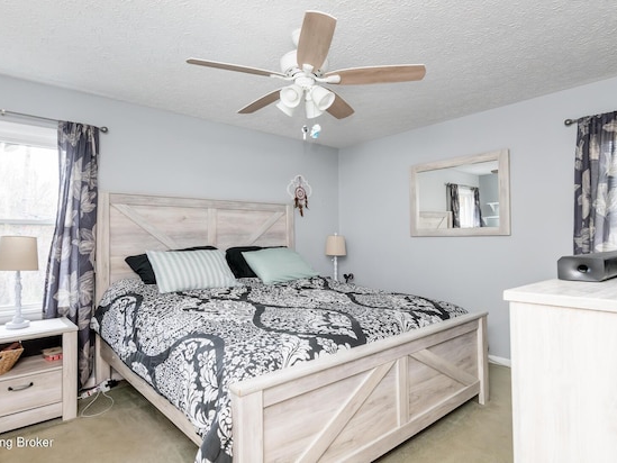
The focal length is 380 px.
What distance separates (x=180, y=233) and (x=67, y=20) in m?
1.90

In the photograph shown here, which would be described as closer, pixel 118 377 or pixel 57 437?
pixel 57 437

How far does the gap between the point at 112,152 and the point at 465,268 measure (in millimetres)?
3448

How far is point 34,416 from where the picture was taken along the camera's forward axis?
7.59ft

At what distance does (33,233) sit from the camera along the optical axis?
284cm

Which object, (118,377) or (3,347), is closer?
(3,347)

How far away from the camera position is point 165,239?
340 cm

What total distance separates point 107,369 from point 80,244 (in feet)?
3.36

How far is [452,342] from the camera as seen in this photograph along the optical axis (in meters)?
2.44

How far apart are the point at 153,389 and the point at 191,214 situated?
6.03ft

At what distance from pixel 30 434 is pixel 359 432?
2.00 meters

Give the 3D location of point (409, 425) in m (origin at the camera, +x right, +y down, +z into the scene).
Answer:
(0.55, 1.07, 2.11)

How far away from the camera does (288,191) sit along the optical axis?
4482 millimetres

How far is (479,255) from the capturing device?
371 cm

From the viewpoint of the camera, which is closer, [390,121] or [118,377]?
[118,377]

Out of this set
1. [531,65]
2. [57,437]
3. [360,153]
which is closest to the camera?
[57,437]

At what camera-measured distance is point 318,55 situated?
5.86ft

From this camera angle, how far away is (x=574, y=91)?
10.3 ft

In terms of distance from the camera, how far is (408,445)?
7.16 feet

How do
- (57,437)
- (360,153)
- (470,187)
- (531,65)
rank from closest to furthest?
(57,437), (531,65), (470,187), (360,153)

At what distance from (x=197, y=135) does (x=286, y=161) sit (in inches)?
44.5

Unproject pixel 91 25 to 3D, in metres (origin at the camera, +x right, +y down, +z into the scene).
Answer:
(-1.22, -1.15, 2.07)

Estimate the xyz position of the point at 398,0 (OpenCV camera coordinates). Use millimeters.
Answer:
(450, -1163, 1927)
